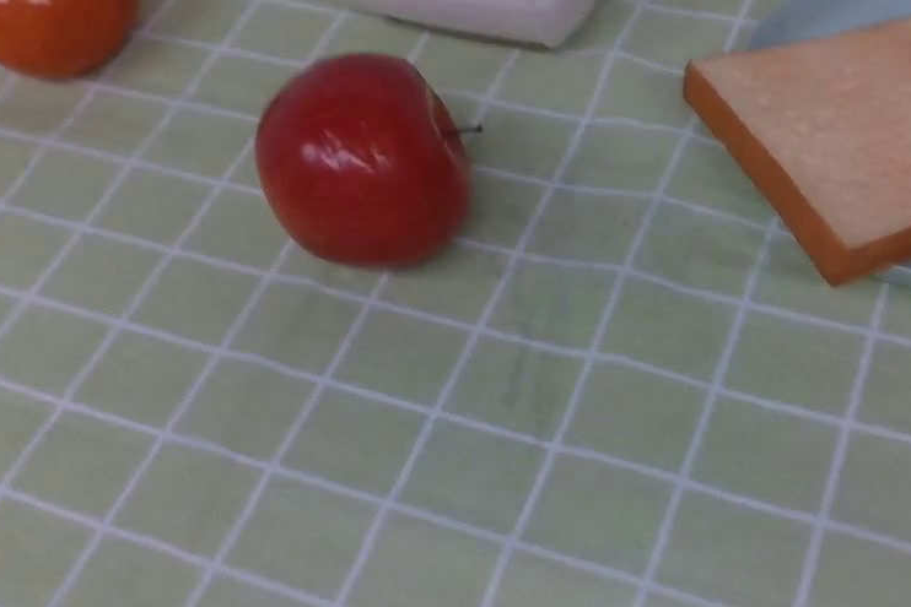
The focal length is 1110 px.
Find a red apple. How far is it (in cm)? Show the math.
Position in the image: (361, 155)
Endpoints: (336, 57), (388, 266)
Span in the image = √((388 - 336)² + (266 - 57)²) = 215 px
Actual span ≈ 8.0 cm
Distance = focal length · actual span / span in the image = 1110 · 8.0 / 215 = 41.3 cm
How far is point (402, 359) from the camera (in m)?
0.432
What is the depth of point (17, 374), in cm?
45.3
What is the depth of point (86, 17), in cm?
52.3
